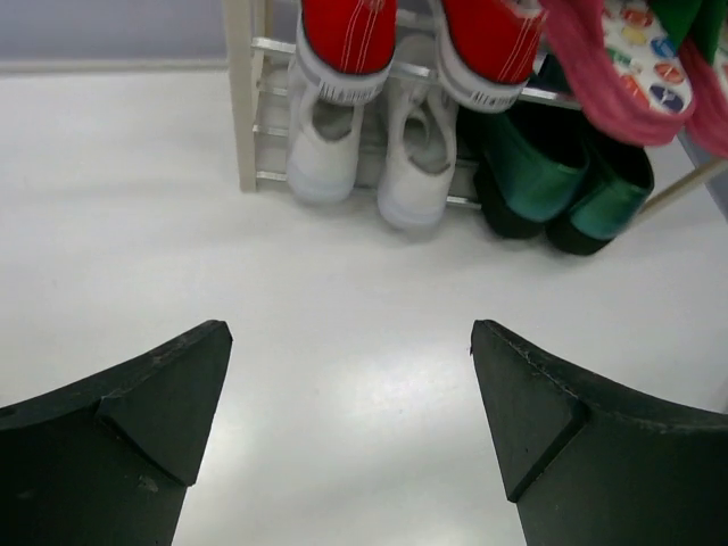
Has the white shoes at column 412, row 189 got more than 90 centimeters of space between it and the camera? No.
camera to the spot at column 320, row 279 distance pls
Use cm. 45.1
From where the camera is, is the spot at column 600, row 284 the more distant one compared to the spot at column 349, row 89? Yes.
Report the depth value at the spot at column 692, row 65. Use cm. 35.3
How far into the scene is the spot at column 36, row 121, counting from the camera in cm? 44.6
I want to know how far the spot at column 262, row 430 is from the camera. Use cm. 38.8
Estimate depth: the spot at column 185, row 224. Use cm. 44.1
